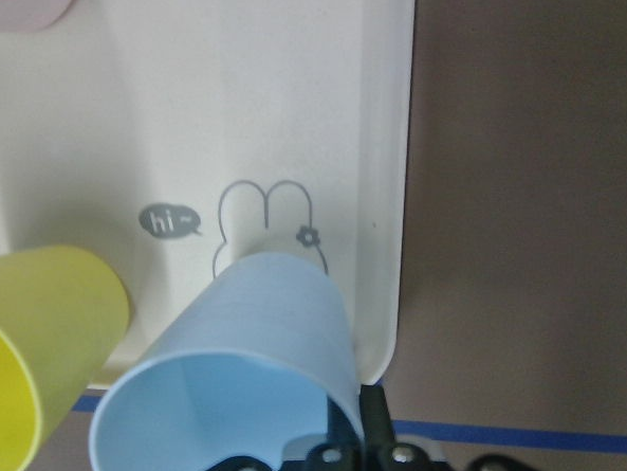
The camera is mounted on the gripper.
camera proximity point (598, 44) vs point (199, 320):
Point (199, 320).
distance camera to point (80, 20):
204 millimeters.
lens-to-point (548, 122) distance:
196 millimeters.
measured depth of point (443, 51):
193 millimeters.
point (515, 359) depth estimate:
224 millimeters.
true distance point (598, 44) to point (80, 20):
207 millimeters.
